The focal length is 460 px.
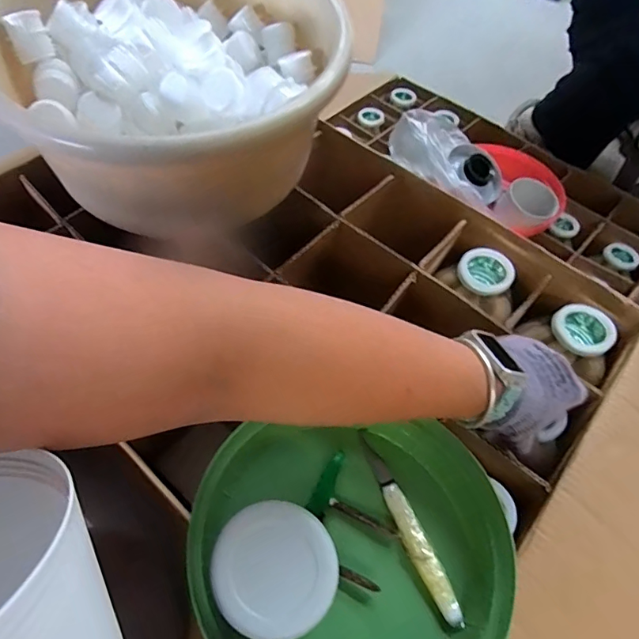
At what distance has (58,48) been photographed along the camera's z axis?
469mm

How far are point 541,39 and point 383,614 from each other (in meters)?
2.04

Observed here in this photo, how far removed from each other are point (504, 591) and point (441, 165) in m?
0.67

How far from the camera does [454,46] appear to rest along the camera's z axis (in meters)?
1.74

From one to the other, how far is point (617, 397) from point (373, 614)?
0.987 feet

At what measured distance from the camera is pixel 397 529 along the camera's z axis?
1.191 ft

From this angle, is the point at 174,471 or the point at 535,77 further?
the point at 535,77

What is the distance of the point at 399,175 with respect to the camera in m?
0.59

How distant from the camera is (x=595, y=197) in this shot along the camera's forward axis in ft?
3.07

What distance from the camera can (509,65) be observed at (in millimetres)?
1735

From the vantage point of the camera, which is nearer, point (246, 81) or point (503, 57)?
point (246, 81)

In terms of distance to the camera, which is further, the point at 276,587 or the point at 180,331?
the point at 276,587

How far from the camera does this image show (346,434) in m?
0.41

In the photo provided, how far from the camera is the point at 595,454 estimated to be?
0.42 meters

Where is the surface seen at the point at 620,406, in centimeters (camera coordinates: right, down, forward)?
(27.5, 8.3, 44.7)

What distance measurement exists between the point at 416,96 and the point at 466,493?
0.95 m

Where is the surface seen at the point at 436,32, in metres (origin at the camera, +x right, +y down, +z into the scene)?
(0.408, -1.027, 1.747)

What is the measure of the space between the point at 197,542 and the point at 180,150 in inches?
11.98

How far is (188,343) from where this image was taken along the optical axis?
0.20m

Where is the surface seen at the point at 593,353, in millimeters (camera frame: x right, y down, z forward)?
(274, 37, 490)

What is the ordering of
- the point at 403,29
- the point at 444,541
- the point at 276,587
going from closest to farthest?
the point at 276,587 → the point at 444,541 → the point at 403,29

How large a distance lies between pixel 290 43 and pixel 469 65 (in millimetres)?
1419

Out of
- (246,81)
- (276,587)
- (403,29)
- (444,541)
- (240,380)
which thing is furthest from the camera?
(403,29)
